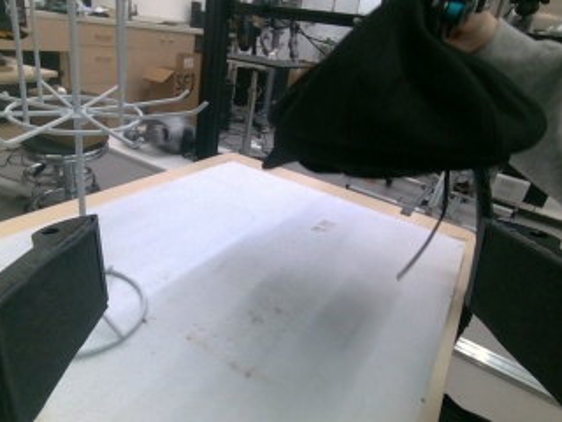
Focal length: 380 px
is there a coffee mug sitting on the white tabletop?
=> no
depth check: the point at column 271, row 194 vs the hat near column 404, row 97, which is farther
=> the point at column 271, row 194
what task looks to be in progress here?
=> handling a hat near a rack
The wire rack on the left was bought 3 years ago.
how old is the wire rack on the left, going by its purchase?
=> 3 years
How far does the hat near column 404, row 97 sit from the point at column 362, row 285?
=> 0.288 meters
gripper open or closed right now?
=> open
